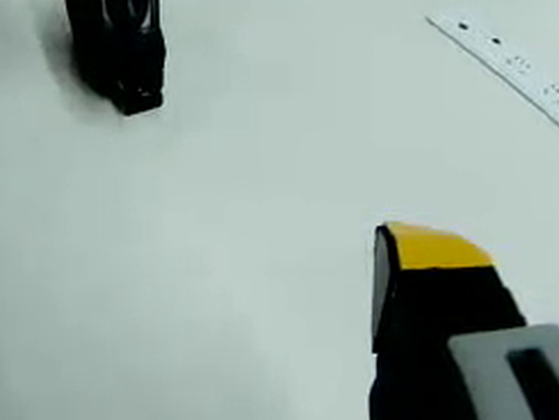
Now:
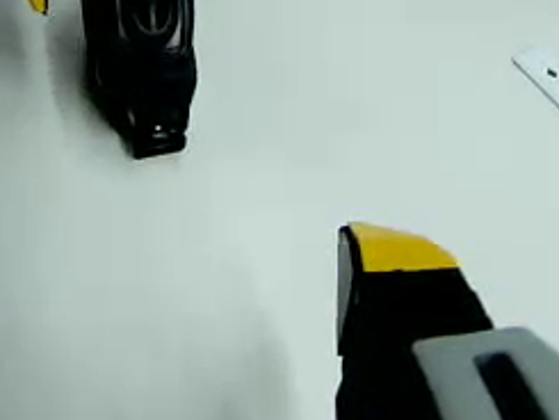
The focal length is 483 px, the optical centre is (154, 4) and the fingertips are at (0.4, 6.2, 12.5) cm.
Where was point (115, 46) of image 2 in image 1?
[102, 31]
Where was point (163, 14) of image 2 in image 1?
[137, 2]
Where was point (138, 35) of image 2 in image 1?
[120, 18]
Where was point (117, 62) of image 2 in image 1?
[102, 45]
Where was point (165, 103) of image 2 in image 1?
[145, 68]
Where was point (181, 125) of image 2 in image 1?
[158, 85]
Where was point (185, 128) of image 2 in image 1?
[161, 89]
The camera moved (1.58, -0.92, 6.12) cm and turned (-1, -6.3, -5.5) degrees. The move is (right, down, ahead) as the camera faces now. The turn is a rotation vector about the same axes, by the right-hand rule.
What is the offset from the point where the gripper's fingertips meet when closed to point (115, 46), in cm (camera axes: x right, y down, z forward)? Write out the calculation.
In image 1: (102, 31)
Lens distortion: small
Without the rotation = (102, 31) rotated by (1, 6.3, 5.5) degrees = (153, 20)
Disparity in x = 153 − 115 = 38 px
Pixels from centre = 153 − 154 = -1 px
Depth = (focal length × move right − pixels from centre × move ahead) / disparity = (483 × 1.58 − (-1) × 6.12) / 38 = (763.14 − (-6.12)) / 38 = 769.26 / 38 = 20.2 cm
Right of the camera = (x − centre x) × depth / focal length = (115 − 154) × 20.2 / 483 = -1.6 cm
Down from the camera = (y − centre y) × depth / focal length = (46 − 4) × 20.2 / 483 = 1.8 cm
Offset = (right, down, depth) − fingertips = (-1.6, 1.8, 20.2) − (0.4, 6.2, 12.5) = (-2.0, -4.4, 7.7) cm
Is that point where the fingertips would close? no
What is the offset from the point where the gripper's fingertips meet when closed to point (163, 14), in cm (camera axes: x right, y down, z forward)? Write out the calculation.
In image 1: (137, 2)
Lens distortion: small
Without the rotation = (137, 2) rotated by (1, 6.3, 5.5) degrees = (191, -6)
Disparity in x = 191 − 163 = 28 px
Pixels from centre = 191 − 154 = 37 px
Depth = (focal length × move right − pixels from centre × move ahead) / disparity = (483 × 1.58 − 37 × 6.12) / 28 = (763.14 − 226.44) / 28 = 536.7 / 28 = 19.2 cm
Right of the camera = (x − centre x) × depth / focal length = (163 − 154) × 19.2 / 483 = 0.4 cm
Down from the camera = (y − centre y) × depth / focal length = (14 − 4) × 19.2 / 483 = 0.4 cm
Offset = (right, down, depth) − fingertips = (0.4, 0.4, 19.2) − (0.4, 6.2, 12.5) = (0.0, -5.8, 6.7) cm
Is that point where the fingertips would close? no
